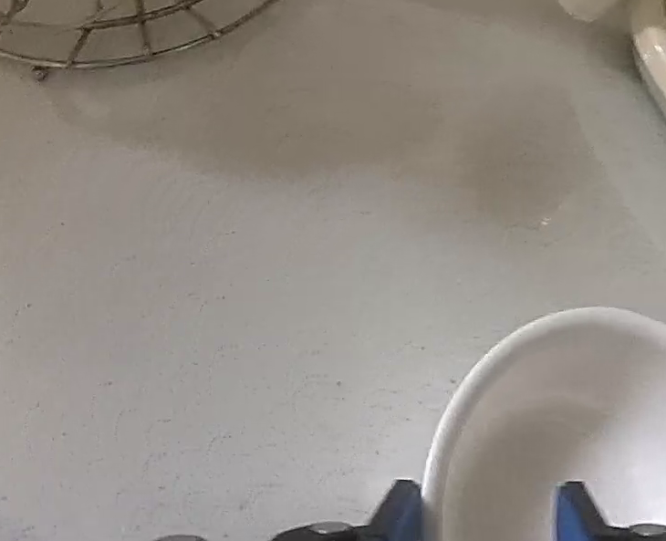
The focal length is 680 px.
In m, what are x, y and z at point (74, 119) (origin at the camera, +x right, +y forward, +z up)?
(-0.093, 0.227, 0.054)

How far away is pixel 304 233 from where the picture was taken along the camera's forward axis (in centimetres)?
23.0

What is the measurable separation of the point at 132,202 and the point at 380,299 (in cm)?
8.9

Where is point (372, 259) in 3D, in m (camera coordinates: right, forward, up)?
(0.013, 0.232, 0.004)

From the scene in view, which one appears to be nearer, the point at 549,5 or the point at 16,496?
the point at 16,496

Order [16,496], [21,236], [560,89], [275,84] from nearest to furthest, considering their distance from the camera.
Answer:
1. [16,496]
2. [21,236]
3. [275,84]
4. [560,89]

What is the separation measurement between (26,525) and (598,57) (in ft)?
0.964

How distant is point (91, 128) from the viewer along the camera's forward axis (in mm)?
227

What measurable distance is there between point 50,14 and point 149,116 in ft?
0.199

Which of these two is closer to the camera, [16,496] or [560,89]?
[16,496]

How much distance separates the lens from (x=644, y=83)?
0.291 meters

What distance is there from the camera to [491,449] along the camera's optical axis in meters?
0.190

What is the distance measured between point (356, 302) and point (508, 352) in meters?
0.064

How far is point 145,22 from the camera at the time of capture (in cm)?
23.9

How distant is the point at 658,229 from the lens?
26.4 cm

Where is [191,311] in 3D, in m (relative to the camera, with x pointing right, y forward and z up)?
(-0.045, 0.213, -0.012)

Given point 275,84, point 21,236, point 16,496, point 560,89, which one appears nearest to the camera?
point 16,496

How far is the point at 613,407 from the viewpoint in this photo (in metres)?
0.195

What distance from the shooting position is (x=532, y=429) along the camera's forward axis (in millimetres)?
195

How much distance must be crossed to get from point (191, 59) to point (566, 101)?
15.5 centimetres

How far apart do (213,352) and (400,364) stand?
6.0cm

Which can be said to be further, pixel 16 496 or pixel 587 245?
pixel 587 245

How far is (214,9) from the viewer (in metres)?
0.251
